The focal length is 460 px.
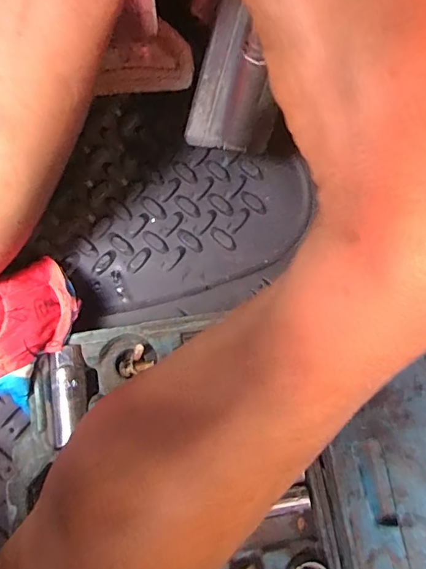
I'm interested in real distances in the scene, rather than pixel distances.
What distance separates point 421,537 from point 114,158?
331mm

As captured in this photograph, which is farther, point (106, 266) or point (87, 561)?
point (106, 266)

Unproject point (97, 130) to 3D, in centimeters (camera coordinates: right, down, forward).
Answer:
(-8.7, -11.6, 37.0)

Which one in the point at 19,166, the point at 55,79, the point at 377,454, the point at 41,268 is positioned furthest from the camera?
the point at 41,268

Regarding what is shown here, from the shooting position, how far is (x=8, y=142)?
22.6 cm

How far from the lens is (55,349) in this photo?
30.4cm

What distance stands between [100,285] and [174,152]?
0.119 metres

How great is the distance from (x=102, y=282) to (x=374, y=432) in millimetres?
222

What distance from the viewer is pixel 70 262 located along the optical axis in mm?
360

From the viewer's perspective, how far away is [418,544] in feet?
0.777

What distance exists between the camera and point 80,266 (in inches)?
14.16

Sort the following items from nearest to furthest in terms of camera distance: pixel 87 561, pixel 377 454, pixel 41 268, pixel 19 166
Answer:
pixel 87 561, pixel 19 166, pixel 377 454, pixel 41 268

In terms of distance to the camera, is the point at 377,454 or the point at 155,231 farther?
the point at 155,231

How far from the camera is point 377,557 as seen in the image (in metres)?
0.258

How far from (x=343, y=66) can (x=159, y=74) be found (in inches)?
8.63

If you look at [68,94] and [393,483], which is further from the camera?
[393,483]

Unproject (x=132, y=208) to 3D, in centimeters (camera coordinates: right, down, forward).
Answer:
(-6.1, -5.7, 36.8)

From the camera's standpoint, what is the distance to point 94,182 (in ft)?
1.211

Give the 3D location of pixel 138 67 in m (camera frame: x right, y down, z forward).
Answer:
(-0.043, -0.126, 0.285)

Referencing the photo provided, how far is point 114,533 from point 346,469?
16.2cm

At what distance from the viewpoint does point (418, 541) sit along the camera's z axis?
237 mm

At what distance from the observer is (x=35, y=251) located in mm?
364

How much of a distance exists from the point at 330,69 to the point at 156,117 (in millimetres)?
299
